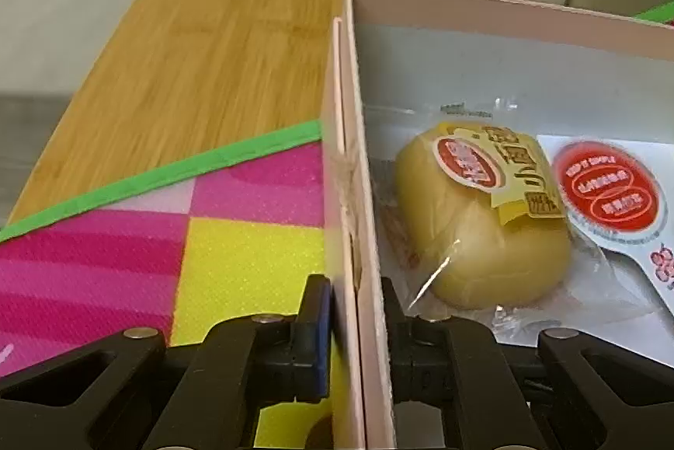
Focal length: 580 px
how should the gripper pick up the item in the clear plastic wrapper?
Grip it gently around the sides, since it looks soft and could get squashed.
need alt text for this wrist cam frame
A black gripper straddles the wall of an open box holding a plastic-wrapped bun, next to a bright patterned cloth on a wooden surface.
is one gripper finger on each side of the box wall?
Yes, the box wall runs between the two black fingers.
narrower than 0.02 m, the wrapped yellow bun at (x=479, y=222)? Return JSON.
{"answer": false}
